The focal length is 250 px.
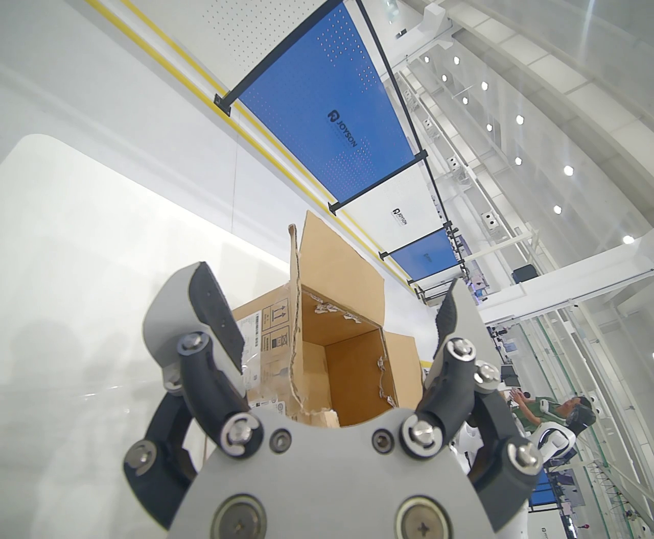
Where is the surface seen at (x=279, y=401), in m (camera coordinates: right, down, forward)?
(-0.057, 0.143, 0.259)

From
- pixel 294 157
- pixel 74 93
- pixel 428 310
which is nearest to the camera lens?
pixel 74 93

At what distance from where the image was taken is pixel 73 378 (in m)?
0.23

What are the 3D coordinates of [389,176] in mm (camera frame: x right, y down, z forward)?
(598, -981, 2570)

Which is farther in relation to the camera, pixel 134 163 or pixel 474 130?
pixel 474 130

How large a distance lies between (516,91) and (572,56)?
1.68 meters

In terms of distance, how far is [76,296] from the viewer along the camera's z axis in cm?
25.6

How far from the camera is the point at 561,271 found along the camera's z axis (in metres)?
5.50

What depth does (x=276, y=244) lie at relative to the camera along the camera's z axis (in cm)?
173.0

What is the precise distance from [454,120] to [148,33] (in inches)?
380.68

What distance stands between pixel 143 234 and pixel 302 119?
77.74 inches

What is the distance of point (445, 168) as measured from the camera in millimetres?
7759

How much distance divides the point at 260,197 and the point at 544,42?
9.61m

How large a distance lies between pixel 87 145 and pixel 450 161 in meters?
8.86

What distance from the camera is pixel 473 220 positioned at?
24.593 ft

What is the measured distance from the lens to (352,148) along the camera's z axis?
2.23 metres

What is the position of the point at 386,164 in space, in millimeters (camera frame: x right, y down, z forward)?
(536, -1054, 2434)

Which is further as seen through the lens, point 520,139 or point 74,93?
point 520,139

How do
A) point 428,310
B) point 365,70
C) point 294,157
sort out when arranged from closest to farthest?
1. point 365,70
2. point 294,157
3. point 428,310

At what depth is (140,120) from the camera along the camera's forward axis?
45.27 inches

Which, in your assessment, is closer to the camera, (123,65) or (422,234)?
(123,65)

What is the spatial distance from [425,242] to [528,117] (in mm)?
6756

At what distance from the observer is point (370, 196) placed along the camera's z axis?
9.113 feet
